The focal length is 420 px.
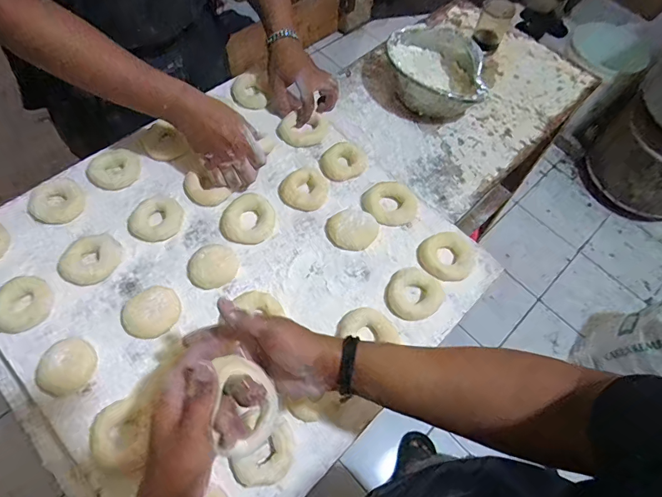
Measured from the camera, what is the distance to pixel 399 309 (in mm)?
577

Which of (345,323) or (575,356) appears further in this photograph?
(575,356)

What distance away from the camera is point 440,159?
778 mm

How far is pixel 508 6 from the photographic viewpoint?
844 millimetres

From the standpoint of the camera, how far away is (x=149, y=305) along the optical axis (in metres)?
0.535

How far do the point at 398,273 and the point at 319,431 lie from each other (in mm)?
239

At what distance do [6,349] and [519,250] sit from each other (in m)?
1.545

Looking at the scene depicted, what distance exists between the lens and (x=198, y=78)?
0.764 metres

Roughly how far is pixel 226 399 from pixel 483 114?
72.5 centimetres

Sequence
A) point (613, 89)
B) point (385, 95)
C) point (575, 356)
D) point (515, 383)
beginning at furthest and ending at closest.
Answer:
point (613, 89)
point (575, 356)
point (385, 95)
point (515, 383)

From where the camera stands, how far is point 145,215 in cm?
60.6

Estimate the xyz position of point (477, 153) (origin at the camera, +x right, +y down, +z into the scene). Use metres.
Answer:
(0.279, -0.181, 0.796)

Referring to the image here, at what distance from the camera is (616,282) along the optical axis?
1.563 metres

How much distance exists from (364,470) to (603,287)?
109.8 centimetres

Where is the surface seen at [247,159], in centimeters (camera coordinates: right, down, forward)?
(-12.1, -12.9, 60.5)

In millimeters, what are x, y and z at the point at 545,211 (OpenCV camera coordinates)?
(850, -146, 1660)

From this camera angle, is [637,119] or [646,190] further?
[646,190]

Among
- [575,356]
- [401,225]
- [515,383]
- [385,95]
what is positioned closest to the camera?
[515,383]

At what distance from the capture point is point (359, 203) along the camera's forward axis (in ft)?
2.168

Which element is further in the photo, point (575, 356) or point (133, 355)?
point (575, 356)

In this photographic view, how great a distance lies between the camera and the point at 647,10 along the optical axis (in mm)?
2155

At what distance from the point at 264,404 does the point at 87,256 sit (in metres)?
0.343

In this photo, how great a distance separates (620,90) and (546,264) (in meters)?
0.678
